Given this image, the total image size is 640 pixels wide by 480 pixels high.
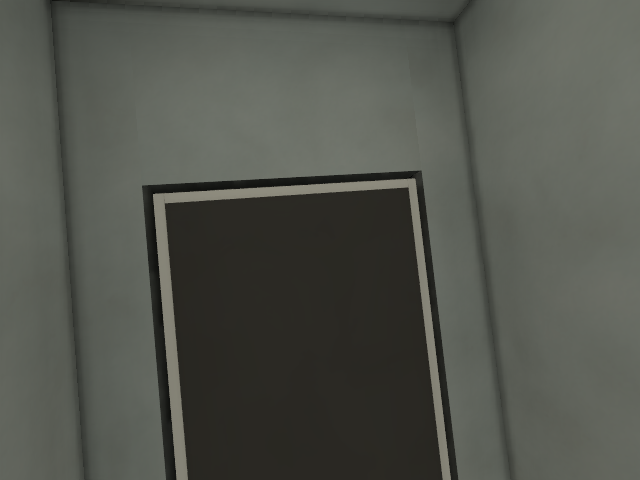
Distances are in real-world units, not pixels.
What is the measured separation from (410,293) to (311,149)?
1.923 ft

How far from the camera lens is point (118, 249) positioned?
2.744ft

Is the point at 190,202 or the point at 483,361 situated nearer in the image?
the point at 190,202

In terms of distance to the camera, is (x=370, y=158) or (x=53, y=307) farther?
(x=370, y=158)

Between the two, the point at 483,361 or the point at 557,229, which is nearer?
the point at 557,229

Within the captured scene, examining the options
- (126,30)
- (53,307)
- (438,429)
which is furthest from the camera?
(438,429)

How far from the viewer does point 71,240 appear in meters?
0.82

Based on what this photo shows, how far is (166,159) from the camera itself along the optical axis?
2.869 ft

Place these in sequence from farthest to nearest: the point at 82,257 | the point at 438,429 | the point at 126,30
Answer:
1. the point at 438,429
2. the point at 126,30
3. the point at 82,257

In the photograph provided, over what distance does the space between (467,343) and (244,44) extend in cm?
124.9

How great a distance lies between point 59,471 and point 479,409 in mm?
1224

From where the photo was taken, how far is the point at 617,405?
0.68 metres

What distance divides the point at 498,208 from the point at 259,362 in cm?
91.1

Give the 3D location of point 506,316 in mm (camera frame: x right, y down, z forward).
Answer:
(622, 255, 976)

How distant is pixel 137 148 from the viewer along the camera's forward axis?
86.1 centimetres

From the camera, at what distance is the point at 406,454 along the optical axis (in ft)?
3.16

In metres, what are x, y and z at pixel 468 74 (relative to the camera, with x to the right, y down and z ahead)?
(0.527, -0.588, 1.040)

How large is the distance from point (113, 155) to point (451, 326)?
120.0cm

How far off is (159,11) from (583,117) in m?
1.20

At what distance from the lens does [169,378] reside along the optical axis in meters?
0.84

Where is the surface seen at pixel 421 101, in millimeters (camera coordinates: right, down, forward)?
(363, -495, 1047)

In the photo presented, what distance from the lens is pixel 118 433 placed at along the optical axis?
81.0 centimetres

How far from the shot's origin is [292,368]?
35.81 inches
